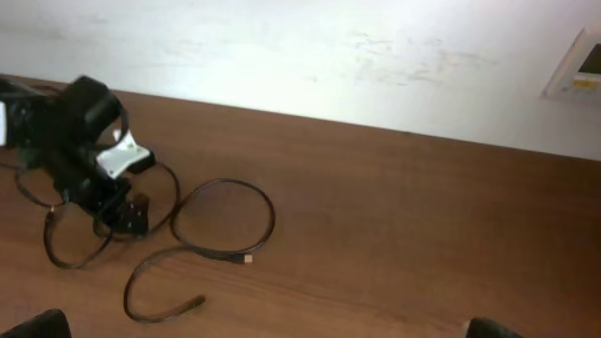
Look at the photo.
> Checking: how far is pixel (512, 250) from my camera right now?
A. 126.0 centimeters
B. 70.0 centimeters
B
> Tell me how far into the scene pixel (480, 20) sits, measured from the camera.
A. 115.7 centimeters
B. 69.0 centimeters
B
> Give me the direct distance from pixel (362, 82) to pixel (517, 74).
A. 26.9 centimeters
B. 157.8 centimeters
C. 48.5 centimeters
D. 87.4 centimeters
A
